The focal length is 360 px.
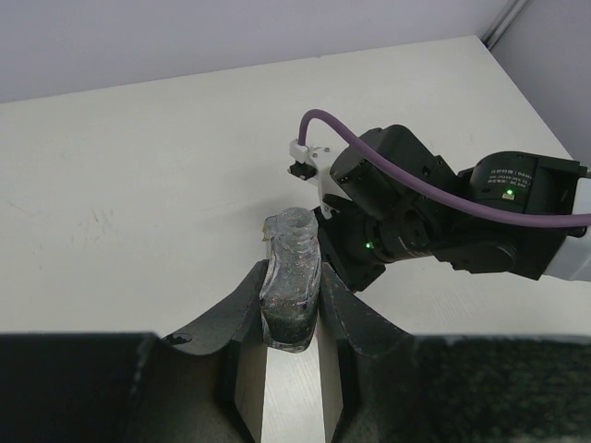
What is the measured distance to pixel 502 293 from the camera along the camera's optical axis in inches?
21.33

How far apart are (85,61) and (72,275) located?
0.312 m

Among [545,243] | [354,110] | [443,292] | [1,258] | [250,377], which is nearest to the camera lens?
[250,377]

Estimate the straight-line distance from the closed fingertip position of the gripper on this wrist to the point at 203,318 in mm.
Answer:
65

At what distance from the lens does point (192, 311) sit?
451 mm

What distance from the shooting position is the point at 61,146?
20.19 inches

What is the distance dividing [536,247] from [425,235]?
2.96 inches

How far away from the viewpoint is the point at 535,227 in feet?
0.729

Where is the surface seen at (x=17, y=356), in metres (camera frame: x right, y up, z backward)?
(-0.026, -0.012, -0.033)

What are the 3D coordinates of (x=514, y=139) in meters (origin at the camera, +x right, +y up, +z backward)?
(0.417, 0.168, -0.688)

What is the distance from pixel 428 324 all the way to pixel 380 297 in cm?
7.5

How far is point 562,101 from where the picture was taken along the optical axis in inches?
28.41

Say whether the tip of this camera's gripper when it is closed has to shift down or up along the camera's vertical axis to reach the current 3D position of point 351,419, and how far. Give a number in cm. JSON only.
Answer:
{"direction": "down", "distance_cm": 1.8}

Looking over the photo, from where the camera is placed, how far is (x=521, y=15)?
0.752 meters

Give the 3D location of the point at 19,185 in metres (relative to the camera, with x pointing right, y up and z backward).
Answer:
(-0.371, 0.056, -0.479)

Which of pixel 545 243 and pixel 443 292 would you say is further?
pixel 443 292

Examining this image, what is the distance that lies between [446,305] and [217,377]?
525mm

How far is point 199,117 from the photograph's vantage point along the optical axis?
0.576 m

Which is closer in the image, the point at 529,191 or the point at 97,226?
the point at 529,191

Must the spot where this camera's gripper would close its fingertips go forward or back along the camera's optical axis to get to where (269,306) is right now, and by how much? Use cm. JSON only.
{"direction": "back", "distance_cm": 3.6}

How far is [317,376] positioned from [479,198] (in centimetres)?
30.2

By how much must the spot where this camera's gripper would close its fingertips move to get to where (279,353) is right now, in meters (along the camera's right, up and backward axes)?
(-0.021, -0.139, -0.300)

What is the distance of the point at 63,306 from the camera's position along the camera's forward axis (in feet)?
1.400

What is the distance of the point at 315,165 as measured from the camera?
361mm

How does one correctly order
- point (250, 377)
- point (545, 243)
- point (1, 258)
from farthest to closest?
point (1, 258) → point (545, 243) → point (250, 377)

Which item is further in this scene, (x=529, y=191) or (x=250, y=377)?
(x=529, y=191)

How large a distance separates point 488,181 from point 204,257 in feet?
1.161
